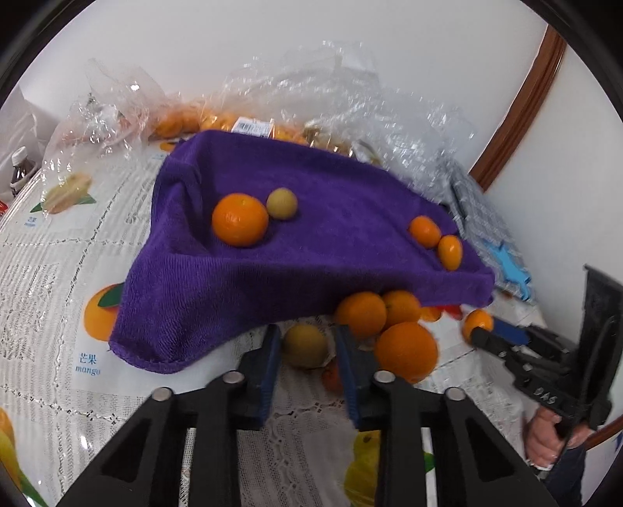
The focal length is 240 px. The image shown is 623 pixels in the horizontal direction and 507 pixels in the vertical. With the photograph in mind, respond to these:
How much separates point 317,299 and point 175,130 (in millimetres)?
316

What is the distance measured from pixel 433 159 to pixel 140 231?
0.42 meters

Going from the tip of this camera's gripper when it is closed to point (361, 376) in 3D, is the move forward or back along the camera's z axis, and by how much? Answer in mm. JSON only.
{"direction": "back", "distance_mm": 50}

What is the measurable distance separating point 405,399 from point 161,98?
39.4 cm

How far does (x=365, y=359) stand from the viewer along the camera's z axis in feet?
0.30

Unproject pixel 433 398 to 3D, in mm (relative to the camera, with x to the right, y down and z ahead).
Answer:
(46, 46, 69)

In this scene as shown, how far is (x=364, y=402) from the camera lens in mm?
72

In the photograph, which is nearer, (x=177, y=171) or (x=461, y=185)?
(x=177, y=171)

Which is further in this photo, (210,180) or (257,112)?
(257,112)

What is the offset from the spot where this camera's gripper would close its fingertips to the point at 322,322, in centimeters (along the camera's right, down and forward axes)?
(1.0, 0.0, 2.7)

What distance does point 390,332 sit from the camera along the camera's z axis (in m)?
0.13

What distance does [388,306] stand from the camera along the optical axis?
154 millimetres

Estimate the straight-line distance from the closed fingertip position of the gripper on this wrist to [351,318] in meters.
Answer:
0.03

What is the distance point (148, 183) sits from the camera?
0.612 feet

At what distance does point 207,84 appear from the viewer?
0.929ft

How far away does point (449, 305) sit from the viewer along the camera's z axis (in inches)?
8.66

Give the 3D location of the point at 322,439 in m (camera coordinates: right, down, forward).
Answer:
(0.008, 0.089, 0.104)

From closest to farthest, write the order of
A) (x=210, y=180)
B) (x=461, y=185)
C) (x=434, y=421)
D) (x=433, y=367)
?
1. (x=434, y=421)
2. (x=433, y=367)
3. (x=210, y=180)
4. (x=461, y=185)

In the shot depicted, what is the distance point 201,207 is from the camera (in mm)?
159

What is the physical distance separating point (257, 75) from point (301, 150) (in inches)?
7.25

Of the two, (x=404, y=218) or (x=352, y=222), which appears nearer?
(x=352, y=222)

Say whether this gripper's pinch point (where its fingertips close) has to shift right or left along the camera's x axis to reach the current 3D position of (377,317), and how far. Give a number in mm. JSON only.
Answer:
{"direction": "right", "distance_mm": 43}

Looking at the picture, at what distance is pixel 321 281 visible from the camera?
0.449 ft

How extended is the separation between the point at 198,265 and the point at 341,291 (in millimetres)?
85

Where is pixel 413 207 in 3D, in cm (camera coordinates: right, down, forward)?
(15.4, -9.1, 31.6)

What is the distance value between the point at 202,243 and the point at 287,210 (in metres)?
0.08

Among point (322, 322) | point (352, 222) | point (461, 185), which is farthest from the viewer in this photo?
point (461, 185)
